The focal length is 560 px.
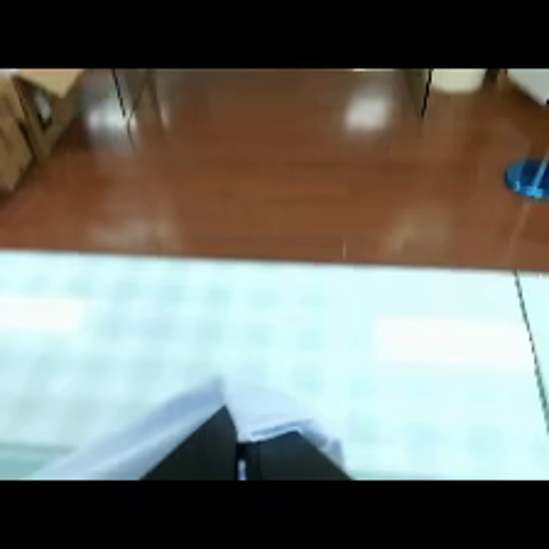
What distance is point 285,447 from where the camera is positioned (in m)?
0.150
